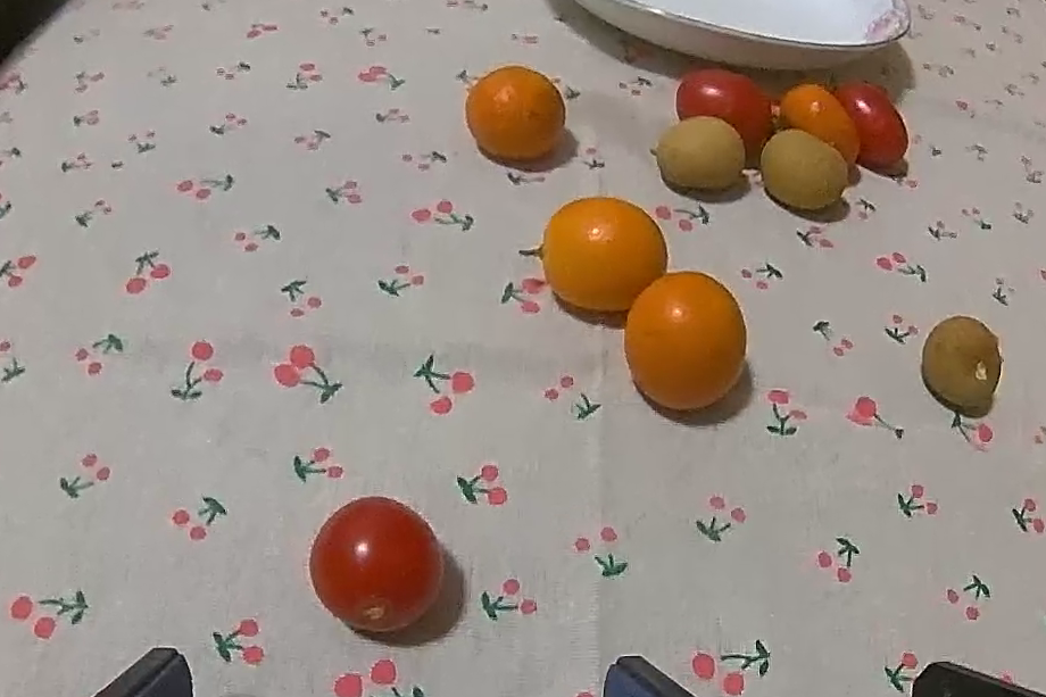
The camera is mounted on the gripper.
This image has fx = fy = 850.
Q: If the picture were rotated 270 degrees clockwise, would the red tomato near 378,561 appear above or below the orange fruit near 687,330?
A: Below
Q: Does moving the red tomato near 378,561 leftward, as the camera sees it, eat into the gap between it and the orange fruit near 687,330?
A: No
